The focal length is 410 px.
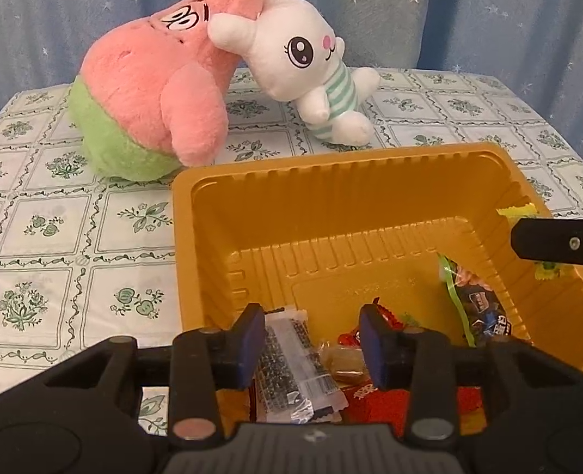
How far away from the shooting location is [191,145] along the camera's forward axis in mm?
285

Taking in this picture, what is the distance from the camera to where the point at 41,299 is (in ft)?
0.885

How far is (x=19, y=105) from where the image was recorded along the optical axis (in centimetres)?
46.3

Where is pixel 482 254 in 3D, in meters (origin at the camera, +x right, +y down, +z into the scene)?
(0.164, 0.017, 0.325)

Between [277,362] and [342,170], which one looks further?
[342,170]

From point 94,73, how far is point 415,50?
0.466 meters

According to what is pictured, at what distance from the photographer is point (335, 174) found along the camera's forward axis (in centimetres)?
29.0

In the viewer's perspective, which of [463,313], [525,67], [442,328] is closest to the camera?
[463,313]

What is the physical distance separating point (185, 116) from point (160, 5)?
49.8cm

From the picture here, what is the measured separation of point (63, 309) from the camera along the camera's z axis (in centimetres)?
26.8

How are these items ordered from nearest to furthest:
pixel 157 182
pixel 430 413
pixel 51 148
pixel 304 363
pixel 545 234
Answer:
pixel 430 413 → pixel 545 234 → pixel 304 363 → pixel 157 182 → pixel 51 148

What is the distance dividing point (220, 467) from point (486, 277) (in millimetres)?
309

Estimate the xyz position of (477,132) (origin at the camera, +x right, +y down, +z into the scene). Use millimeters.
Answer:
(233, -130, 463)

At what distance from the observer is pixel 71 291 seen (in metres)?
0.279

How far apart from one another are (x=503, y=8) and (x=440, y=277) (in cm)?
54.2

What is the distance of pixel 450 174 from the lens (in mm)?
315

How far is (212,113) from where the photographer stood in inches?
11.52

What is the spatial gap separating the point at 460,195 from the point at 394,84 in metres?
0.275

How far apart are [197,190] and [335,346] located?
13.6 cm

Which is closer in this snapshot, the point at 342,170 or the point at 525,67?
the point at 342,170

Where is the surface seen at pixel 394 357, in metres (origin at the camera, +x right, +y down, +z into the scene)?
(0.024, 0.029, 0.093)

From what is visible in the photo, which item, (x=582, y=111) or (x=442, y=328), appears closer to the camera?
(x=442, y=328)

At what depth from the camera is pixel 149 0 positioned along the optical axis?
615mm
